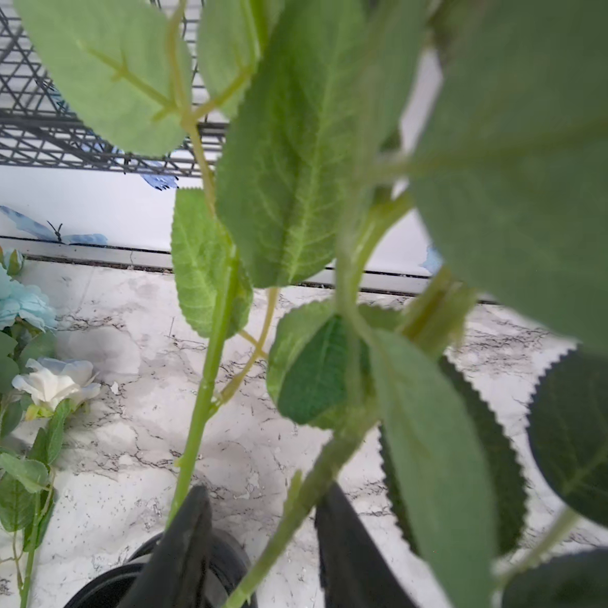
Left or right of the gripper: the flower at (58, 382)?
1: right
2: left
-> 2
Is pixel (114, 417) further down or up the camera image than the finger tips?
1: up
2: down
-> 1
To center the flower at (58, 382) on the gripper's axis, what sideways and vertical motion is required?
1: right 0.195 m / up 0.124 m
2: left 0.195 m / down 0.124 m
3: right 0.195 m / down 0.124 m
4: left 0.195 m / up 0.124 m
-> 2
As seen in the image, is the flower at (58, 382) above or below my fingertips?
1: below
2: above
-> 2
